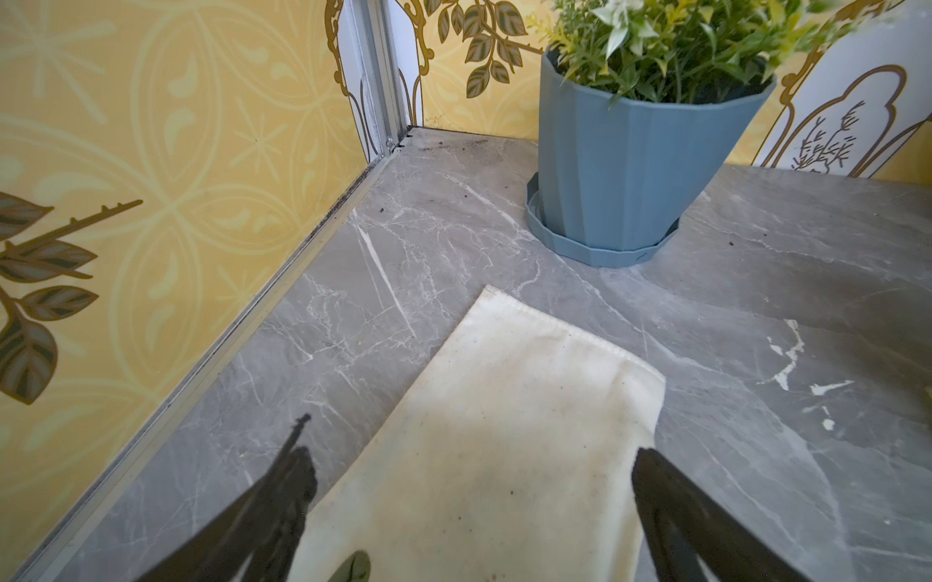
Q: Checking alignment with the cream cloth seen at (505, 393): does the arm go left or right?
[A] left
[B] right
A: B
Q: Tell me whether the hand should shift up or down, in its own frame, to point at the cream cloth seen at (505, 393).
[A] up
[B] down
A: B
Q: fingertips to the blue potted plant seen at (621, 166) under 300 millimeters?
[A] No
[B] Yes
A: B
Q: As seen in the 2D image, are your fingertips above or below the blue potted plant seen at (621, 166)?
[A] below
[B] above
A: A
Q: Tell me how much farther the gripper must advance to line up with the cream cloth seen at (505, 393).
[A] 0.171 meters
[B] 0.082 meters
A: B
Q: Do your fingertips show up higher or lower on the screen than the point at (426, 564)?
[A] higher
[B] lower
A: A
